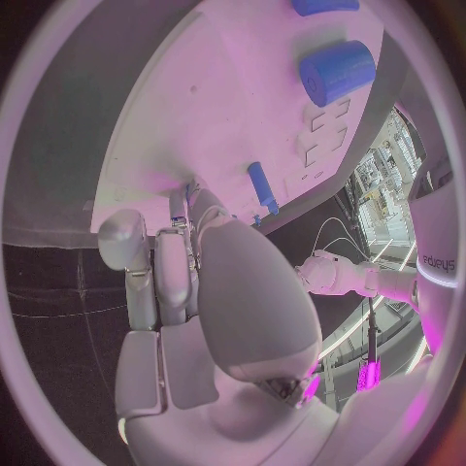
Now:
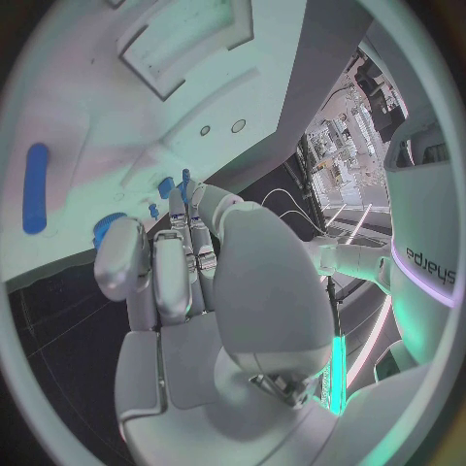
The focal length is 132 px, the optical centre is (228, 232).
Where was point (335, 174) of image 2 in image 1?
[381, 206]
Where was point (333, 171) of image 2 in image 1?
[380, 202]
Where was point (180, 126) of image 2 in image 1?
[296, 173]
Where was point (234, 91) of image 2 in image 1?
[323, 158]
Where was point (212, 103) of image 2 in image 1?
[313, 163]
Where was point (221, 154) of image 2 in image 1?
[303, 189]
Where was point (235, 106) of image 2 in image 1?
[321, 164]
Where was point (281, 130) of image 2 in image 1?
[338, 172]
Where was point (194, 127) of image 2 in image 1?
[301, 174]
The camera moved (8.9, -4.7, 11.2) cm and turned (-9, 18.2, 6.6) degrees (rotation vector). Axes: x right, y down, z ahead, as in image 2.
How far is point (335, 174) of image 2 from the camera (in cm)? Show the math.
Same point in image 1: (381, 206)
Lens distortion: too large to triangulate
Depth by eye ≈ 251.1 cm
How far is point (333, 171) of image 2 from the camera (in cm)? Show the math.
Same point in image 1: (380, 202)
Lens distortion: too large to triangulate
Depth by eye ≈ 251.2 cm
